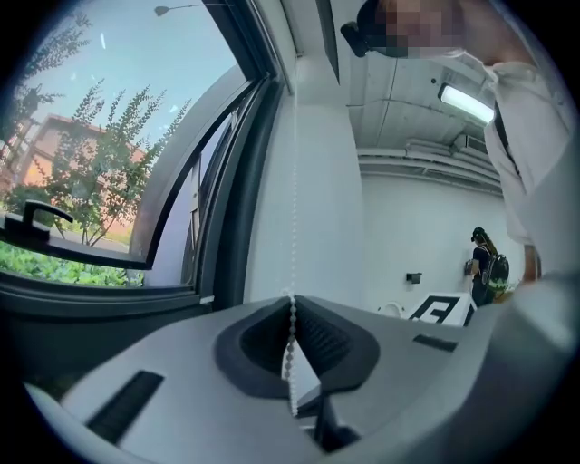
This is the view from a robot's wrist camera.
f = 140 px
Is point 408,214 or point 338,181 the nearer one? point 338,181
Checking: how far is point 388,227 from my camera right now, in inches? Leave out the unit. 63.3
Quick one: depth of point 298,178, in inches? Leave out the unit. 11.7
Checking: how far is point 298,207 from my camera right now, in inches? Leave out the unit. 11.0
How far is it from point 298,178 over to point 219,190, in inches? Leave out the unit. 6.7
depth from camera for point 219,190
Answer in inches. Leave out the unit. 9.5
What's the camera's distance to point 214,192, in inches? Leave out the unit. 9.5
